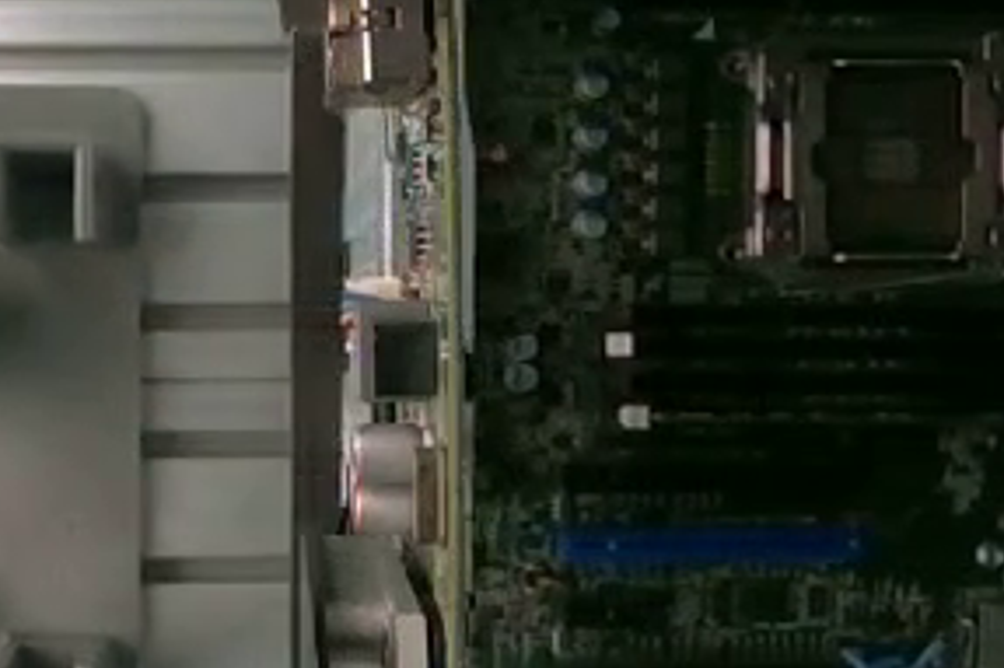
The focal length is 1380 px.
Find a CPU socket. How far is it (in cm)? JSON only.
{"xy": [886, 138], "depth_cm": 41.3}
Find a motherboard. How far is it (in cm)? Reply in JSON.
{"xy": [900, 229], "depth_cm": 41.4}
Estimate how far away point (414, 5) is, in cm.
14.7
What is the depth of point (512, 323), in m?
0.415
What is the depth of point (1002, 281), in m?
0.418
